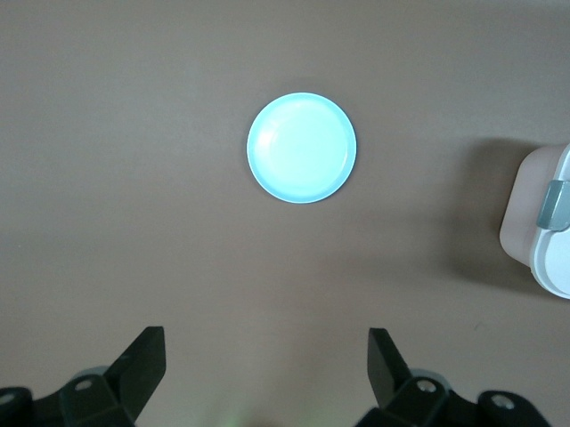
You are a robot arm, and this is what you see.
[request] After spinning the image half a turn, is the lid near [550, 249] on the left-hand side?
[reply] Yes.
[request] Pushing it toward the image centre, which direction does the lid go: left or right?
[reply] Left.
